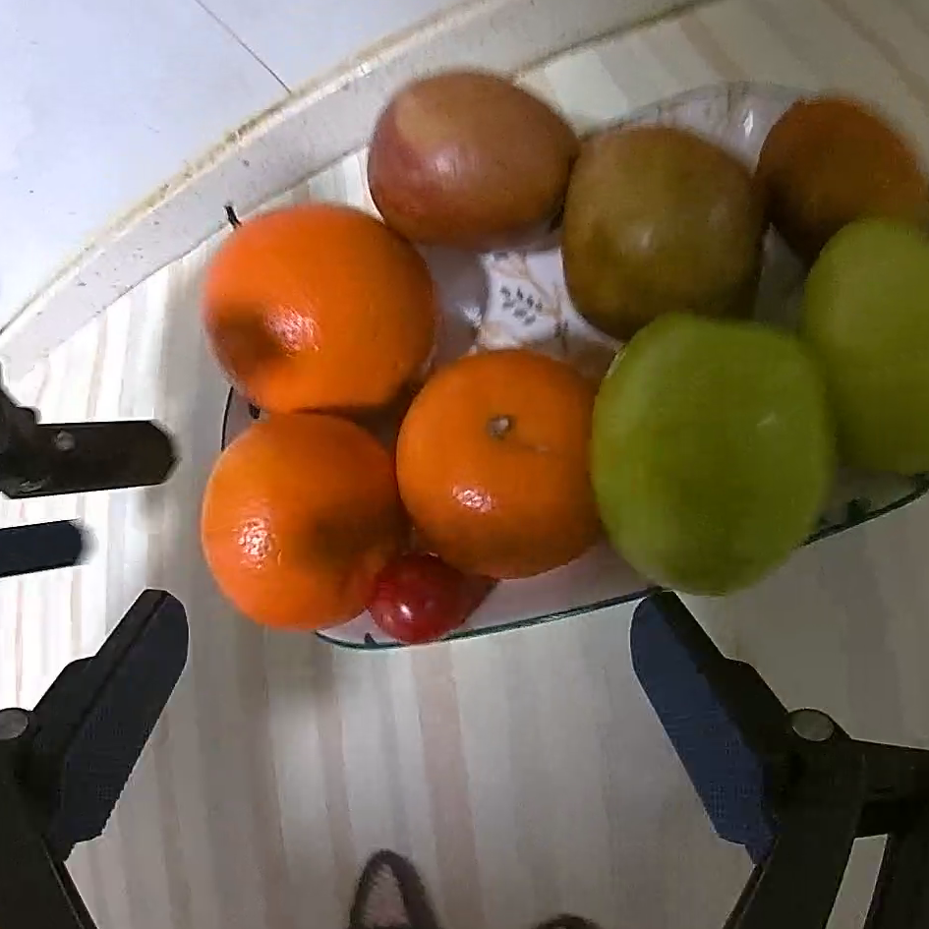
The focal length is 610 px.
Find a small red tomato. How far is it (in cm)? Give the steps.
Location: (424, 600)
Edges: (377, 581), (467, 621)
Apparent span = sqrt((467 - 377)^2 + (621 - 581)^2) = 98 px
Real span: about 2.8 cm
Distance = focal length * real span / apparent span = 610 * 2.8 / 98 = 17.4 cm
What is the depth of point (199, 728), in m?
0.24
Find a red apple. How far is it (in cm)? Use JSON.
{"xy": [469, 155], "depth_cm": 16.2}
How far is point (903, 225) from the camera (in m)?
0.10
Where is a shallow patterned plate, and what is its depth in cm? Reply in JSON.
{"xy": [893, 496], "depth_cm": 11.8}
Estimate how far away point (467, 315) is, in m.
0.23
